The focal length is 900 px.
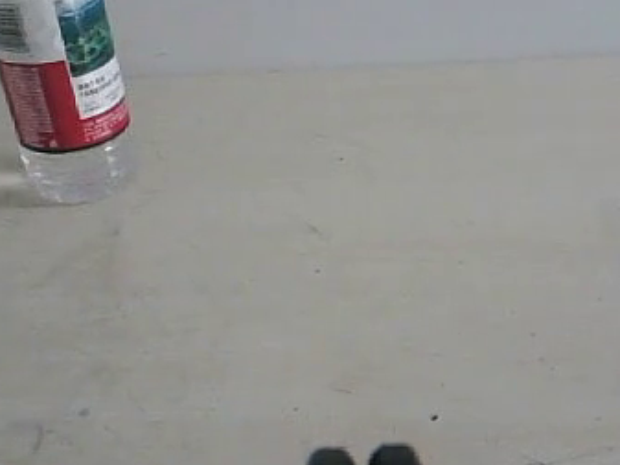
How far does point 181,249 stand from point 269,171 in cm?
9.2

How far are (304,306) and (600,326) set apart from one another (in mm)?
142

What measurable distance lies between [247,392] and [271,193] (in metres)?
0.170

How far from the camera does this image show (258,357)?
417 mm

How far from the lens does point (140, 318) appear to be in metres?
0.448

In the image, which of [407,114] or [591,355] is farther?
[407,114]

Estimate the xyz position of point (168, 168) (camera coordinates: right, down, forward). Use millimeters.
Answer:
(-88, -40, 575)

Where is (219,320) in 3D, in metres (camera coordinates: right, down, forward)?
(-0.044, 0.043, 0.441)

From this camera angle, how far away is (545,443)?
1.167 feet

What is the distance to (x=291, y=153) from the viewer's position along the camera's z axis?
22.91 inches

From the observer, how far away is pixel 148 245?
1.649 ft

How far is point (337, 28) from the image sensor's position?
66.6 centimetres

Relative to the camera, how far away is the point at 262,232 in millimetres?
506

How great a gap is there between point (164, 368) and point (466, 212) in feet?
0.635

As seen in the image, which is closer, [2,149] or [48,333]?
[48,333]

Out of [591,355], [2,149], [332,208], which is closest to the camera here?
[591,355]

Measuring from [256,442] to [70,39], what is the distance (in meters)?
0.257

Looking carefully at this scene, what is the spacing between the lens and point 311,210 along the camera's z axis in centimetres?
52.1

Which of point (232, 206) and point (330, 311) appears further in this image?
point (232, 206)

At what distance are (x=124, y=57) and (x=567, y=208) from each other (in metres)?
0.356

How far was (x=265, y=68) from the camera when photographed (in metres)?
0.687

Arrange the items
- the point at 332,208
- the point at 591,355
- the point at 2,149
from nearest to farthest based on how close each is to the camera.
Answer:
the point at 591,355, the point at 332,208, the point at 2,149

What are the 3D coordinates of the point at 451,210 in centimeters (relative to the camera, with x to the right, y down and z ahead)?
(8.0, -1.3, 50.9)
